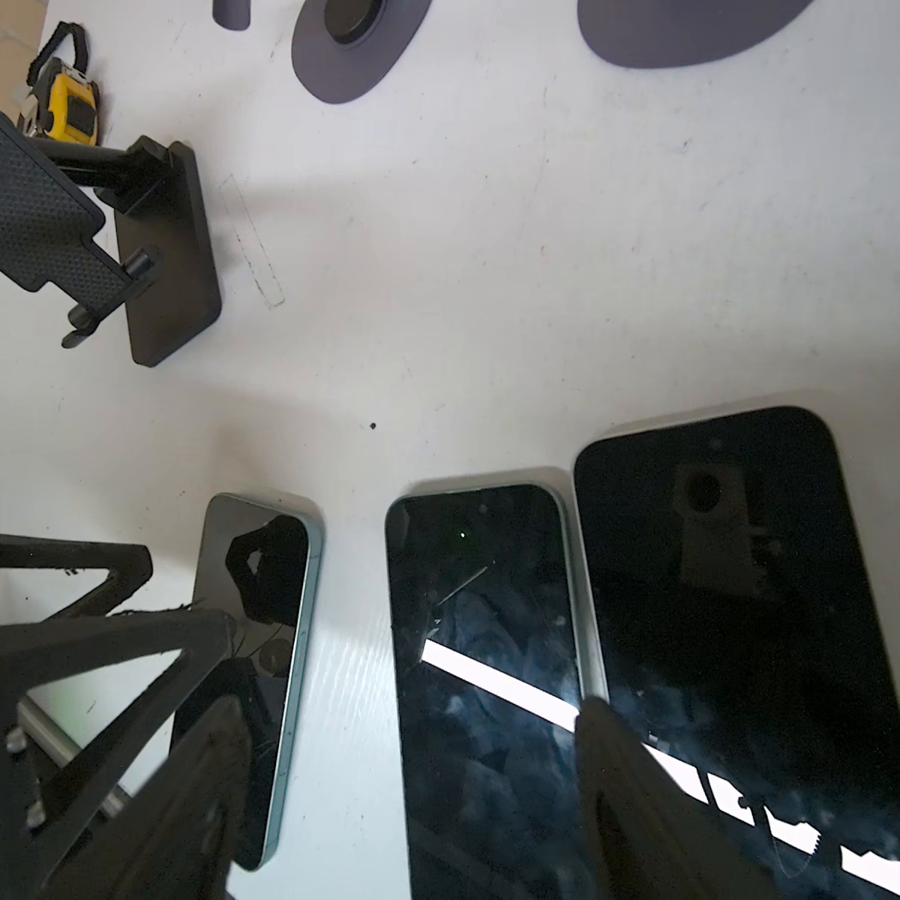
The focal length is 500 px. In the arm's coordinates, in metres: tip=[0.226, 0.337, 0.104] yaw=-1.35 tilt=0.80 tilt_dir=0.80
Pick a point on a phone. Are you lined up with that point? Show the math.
Phone: at (485, 658)
Going straight down, the gripper lands at: (531, 640)
Gap right in the image ≈ -0.017 m
Gap up in the image ≈ -0.007 m
Image right, in the arm's axes = (cos(yaw), sin(yaw)) = (cos(-1.35), sin(-1.35)) = (0.219, -0.976)
Image up, in the arm's axes = (-sin(yaw), cos(yaw)) = (0.976, 0.219)
Move = gap right × image right + gap up × image up = -0.017 × (0.219, -0.976) + (-0.007) × (0.976, 0.219) = (-0.011, 0.015) m
New position = tip + move = (0.226, 0.337) + (-0.011, 0.015) = (0.215, 0.352) m
Length of the move = √((-0.011)² + 0.015²) = 0.019 m
Lined up (within 0.02 m)? 0.019 < 0.02, so yes
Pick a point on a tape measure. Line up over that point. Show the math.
Tape measure: at (60, 104)
Going straight down, the gripper lands at: (531, 640)
Gap right in the image ≈ -0.300 m
Gap up in the image ≈ 0.300 m
Image right, in the arm's axes = (cos(yaw), sin(yaw)) = (cos(-1.35), sin(-1.35)) = (0.219, -0.976)
Image up, in the arm's axes = (-sin(yaw), cos(yaw)) = (0.976, 0.219)
Move = gap right × image right + gap up × image up = -0.300 × (0.219, -0.976) + 0.300 × (0.976, 0.219) = (0.227, 0.358) m
New position = tip + move = (0.226, 0.337) + (0.227, 0.358) = (0.453, 0.695) m
Length of the move = √(0.227² + 0.358²) = 0.424 m
Lined up to begin with (within 0.02 m)? 0.424 ≥ 0.02, so no
